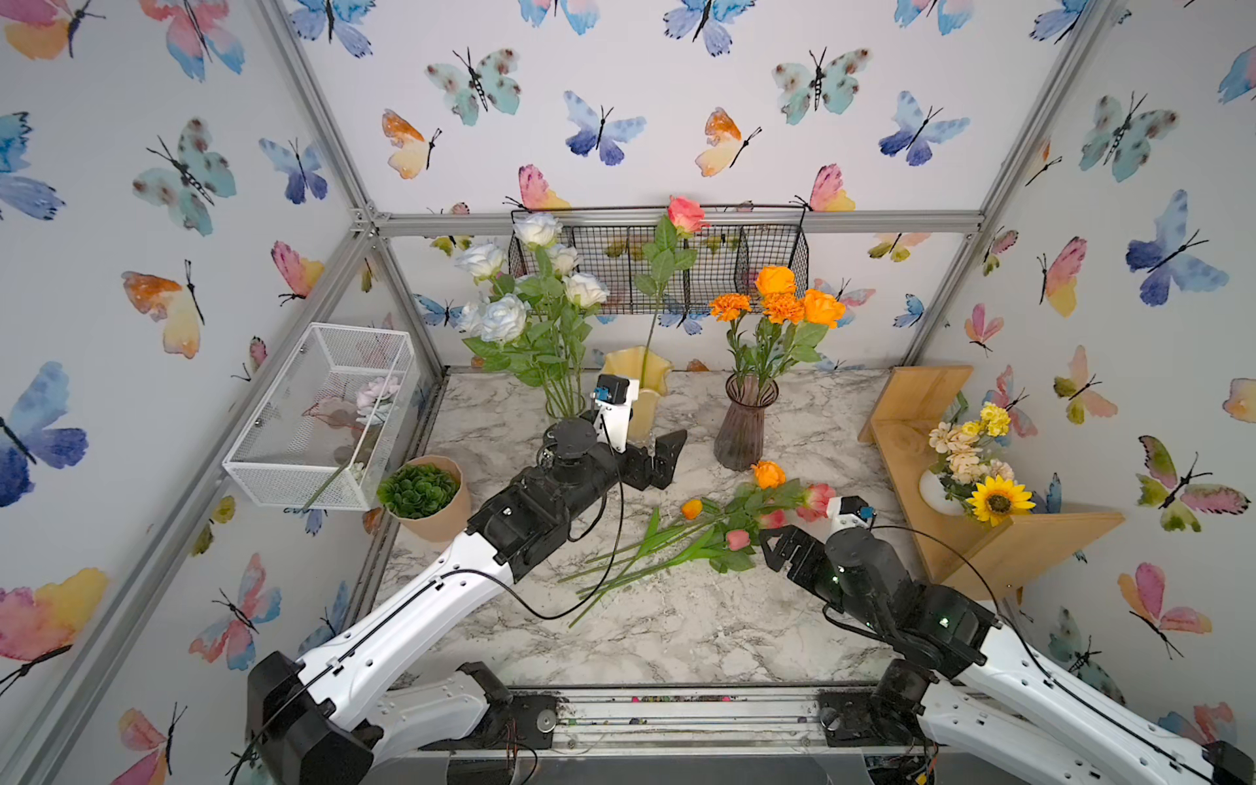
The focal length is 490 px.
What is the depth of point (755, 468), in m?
1.013
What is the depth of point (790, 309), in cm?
82.4
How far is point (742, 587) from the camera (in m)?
0.893
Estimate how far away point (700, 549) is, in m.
0.904
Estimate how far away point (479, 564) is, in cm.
47.7
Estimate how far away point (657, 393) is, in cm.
89.8
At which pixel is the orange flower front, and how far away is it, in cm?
(778, 307), 81.9 cm
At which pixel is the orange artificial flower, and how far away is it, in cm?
(821, 311), 81.4 cm
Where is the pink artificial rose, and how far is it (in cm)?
(668, 250), 85.2 cm
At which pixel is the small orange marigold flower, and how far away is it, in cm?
(727, 307), 84.9 cm
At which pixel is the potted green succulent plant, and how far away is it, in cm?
(429, 496), 87.7 cm
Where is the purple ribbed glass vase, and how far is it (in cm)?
(739, 439), 99.7 cm
